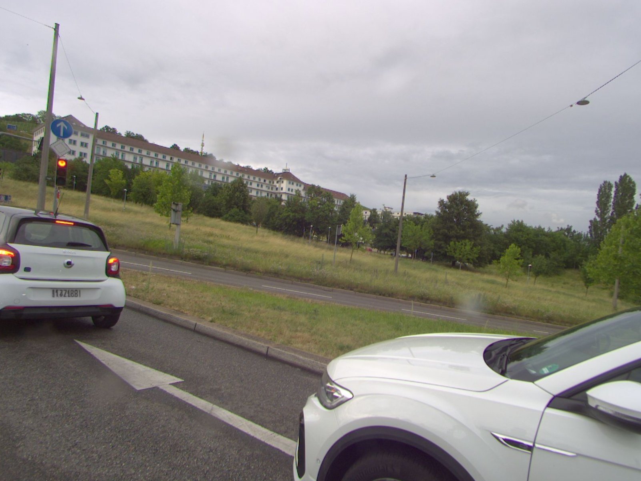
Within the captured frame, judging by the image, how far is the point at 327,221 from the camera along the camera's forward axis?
79876 millimetres

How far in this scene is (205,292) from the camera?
10893mm

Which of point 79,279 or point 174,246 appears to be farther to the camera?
point 174,246

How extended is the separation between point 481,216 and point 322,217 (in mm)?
31193

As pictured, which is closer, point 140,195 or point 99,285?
point 99,285

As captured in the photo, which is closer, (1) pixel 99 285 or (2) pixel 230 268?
(1) pixel 99 285

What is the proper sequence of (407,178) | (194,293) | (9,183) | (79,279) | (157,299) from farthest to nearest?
(9,183), (407,178), (194,293), (157,299), (79,279)

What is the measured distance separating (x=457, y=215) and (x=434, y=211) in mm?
4827

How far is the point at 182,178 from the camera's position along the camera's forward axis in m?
44.7

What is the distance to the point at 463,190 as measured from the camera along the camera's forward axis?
7609cm

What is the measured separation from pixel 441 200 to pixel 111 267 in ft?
250

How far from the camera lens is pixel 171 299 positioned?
840cm

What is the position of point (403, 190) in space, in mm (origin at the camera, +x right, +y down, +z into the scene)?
(9017, -5204, 42553)

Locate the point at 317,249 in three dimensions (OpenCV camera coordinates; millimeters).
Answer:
(-291, 1266, 56606)

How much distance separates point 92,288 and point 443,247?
245 ft

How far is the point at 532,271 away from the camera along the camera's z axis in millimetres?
69109

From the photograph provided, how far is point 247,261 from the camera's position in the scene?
21.5 metres

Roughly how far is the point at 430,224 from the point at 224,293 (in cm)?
7108

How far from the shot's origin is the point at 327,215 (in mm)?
79235

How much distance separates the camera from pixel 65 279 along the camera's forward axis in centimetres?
514

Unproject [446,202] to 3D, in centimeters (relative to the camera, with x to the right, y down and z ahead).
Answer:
(2513, -731, 7780)

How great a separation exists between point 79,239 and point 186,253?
15.0 meters

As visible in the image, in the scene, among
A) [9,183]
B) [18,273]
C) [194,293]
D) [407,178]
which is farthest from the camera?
[9,183]
